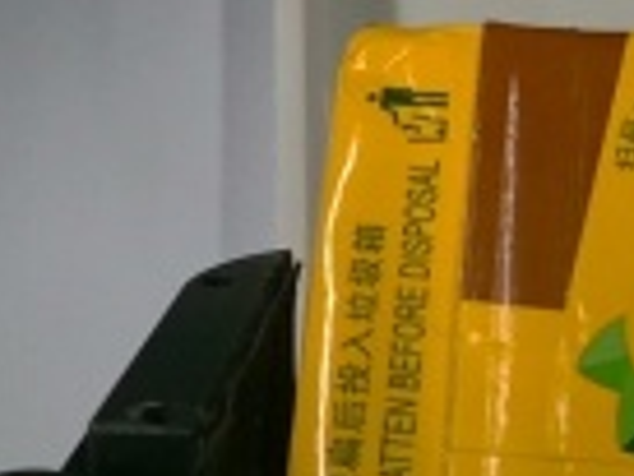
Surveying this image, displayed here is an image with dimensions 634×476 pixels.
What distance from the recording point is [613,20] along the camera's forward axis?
0.202 m

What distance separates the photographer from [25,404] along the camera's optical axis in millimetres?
188

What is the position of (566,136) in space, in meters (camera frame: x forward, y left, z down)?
(0.082, -0.021, -0.008)

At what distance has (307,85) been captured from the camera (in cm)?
16.3

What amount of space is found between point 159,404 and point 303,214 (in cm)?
8.1

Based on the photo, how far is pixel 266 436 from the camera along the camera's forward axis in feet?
0.271

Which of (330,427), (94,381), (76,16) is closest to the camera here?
(330,427)

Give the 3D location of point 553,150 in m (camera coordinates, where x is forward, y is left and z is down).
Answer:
(0.082, -0.020, -0.007)

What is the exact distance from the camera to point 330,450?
0.255 ft

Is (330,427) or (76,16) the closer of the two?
(330,427)

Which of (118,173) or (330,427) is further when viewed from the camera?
(118,173)

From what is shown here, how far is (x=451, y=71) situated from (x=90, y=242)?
126 millimetres

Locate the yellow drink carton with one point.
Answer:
[566, 395]

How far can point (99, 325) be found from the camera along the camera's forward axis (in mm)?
192

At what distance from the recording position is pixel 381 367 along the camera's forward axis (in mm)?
81

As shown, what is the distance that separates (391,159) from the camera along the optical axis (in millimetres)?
85

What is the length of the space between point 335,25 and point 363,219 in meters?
0.114
